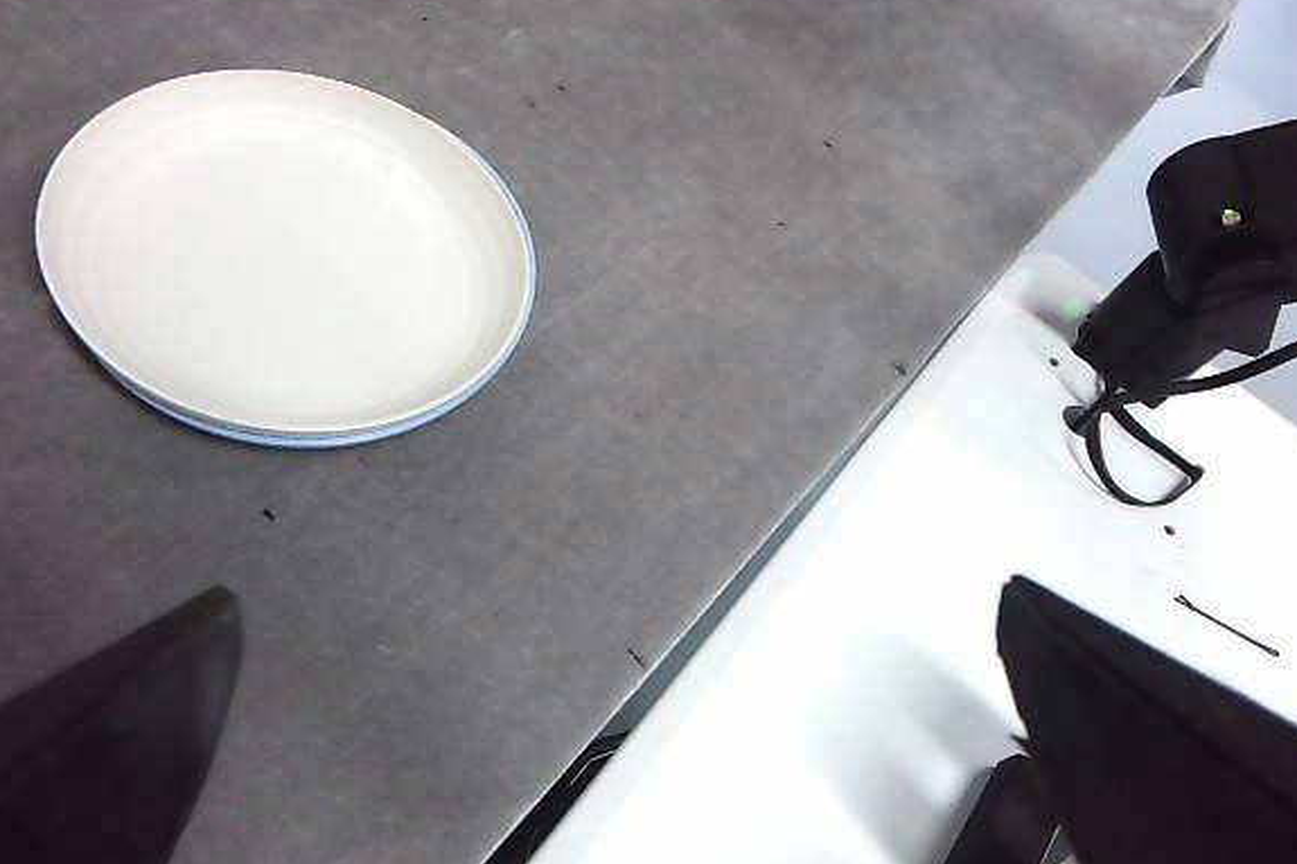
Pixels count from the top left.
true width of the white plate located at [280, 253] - 8 in.
